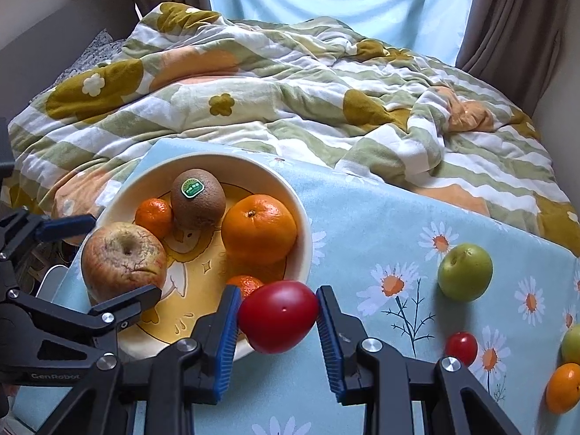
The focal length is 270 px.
Query: Suppose the green apple at (464, 274) is pushed on its right side, camera view. Does it slide toward the red tomato at (279, 313)?
Result: yes
Query: Suppose two grippers wait at opposite side edges of the image. Which one, left or right, has the longer reach to the green apple at (464, 274)?
Result: left
Query: If the gripper ignored the item closer to the image's top edge, which of the kiwi at (198, 202) or the green apple at (464, 274) would it pick?
Result: the green apple
Query: Sliding the camera sideways to centre the kiwi at (198, 202), which way should it move, left or right?
Result: left
